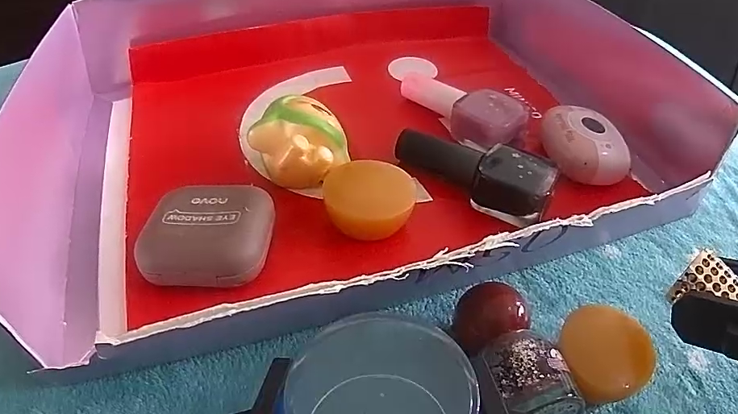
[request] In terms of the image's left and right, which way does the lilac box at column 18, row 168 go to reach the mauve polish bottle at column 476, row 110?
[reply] Right.
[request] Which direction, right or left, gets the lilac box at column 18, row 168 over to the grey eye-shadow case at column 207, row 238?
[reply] Right.
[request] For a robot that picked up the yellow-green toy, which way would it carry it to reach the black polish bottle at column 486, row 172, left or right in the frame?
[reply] Right.
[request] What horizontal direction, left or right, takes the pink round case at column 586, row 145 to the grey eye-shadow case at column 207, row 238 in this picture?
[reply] Left.
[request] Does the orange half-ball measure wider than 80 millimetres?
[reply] No.
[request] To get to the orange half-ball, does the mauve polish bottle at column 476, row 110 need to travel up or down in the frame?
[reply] Down.
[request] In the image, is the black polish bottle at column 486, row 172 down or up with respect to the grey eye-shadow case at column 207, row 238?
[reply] Up.
